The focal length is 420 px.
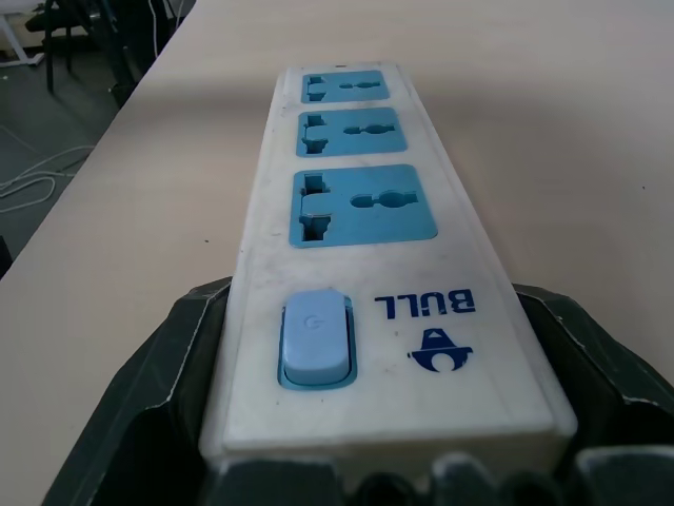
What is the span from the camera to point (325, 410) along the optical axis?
0.201 feet

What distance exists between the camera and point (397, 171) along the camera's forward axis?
0.108 metres

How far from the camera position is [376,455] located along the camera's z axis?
60 mm

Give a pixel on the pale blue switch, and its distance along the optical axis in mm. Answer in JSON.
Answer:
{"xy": [314, 338], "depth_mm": 67}

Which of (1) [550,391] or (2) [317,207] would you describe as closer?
(1) [550,391]

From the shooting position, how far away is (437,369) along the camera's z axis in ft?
0.212

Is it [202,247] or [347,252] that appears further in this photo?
[202,247]

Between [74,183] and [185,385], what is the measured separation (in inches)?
6.87

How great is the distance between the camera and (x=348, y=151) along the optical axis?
0.384 feet

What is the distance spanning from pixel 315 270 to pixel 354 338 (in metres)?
0.017

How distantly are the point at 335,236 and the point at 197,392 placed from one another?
1.61 inches

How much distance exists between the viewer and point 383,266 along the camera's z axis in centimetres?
8.1

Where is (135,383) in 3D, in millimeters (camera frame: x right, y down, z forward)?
(-29, 19, 61)

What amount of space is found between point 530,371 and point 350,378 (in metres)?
0.028

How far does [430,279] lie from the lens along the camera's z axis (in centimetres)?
7.7

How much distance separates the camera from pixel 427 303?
7.3 cm

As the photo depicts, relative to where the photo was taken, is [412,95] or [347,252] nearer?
[347,252]

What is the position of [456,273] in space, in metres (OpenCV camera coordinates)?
(0.023, 0.004, 0.078)
